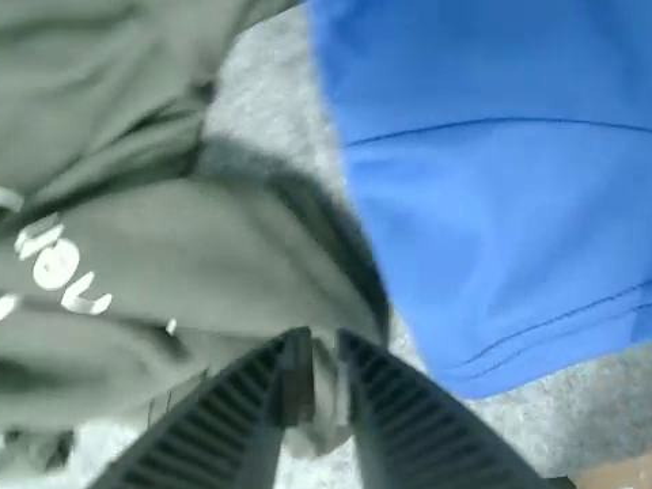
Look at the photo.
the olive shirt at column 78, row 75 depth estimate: 17 cm
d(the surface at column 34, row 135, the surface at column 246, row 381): 11 cm
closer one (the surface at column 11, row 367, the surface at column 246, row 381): The surface at column 246, row 381
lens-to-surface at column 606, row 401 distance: 23 cm
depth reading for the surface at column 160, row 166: 18 cm
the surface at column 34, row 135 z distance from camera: 18 cm
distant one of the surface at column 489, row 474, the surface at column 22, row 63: The surface at column 22, row 63
